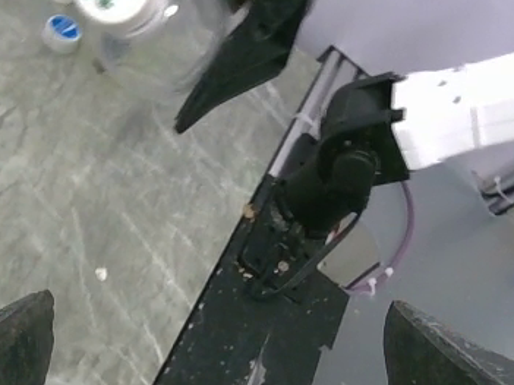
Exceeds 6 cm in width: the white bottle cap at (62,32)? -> no
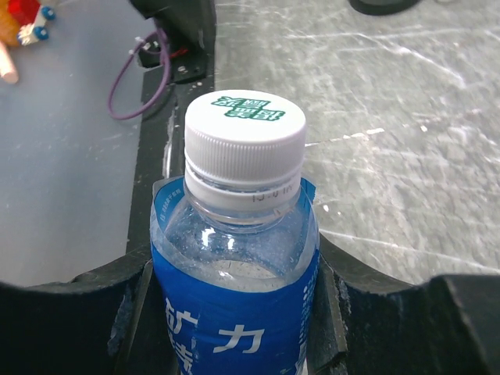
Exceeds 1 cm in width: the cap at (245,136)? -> yes
